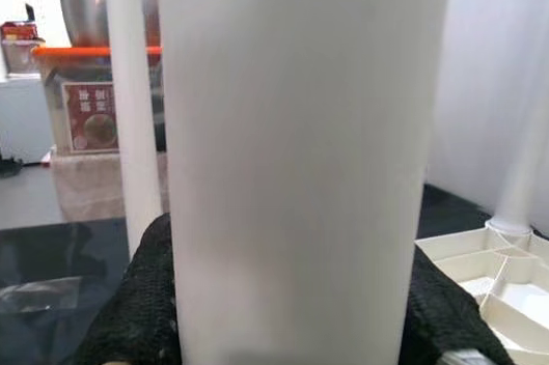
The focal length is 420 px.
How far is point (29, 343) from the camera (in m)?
0.392
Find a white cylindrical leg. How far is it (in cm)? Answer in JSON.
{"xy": [301, 67], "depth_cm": 5.5}
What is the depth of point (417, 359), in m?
0.060
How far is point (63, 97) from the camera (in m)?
1.104
